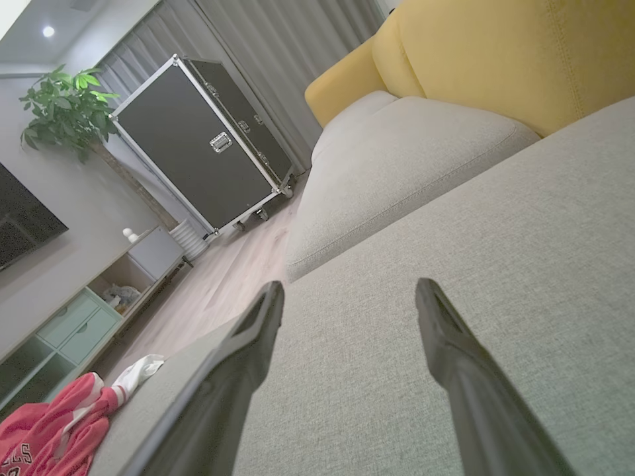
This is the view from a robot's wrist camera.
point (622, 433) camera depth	5 in.
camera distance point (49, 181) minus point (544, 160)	98 in.
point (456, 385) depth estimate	3 in.
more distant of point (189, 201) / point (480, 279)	Point (189, 201).
